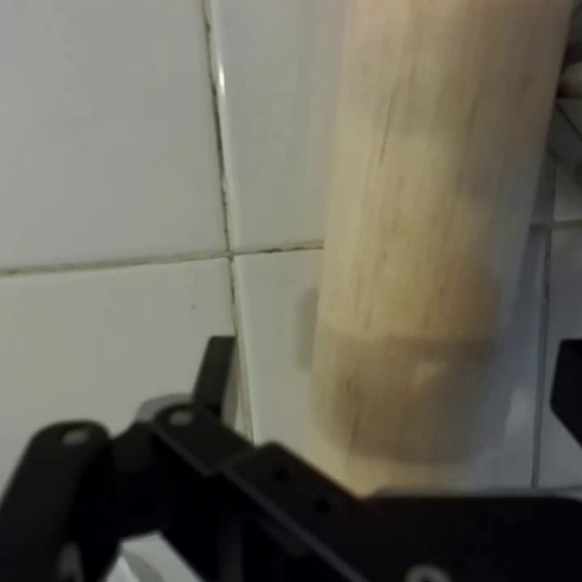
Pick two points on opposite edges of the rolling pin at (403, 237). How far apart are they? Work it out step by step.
Physical size ≈ 5.4 cm
Edges: (325, 228), (522, 252)
Apparent size = √((522 - 325)² + (252 - 228)²) = 198 px
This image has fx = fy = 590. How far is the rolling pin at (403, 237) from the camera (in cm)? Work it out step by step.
Depth = focal length × physical size / apparent size = 590 × 5.4 / 198 = 16.1 cm
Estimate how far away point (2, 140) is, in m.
0.188
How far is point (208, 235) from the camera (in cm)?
20.1
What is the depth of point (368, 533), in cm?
7.7
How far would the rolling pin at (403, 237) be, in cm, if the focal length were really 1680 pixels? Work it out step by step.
Depth = focal length × physical size / apparent size = 1680 × 5.4 / 198 = 45.8 cm
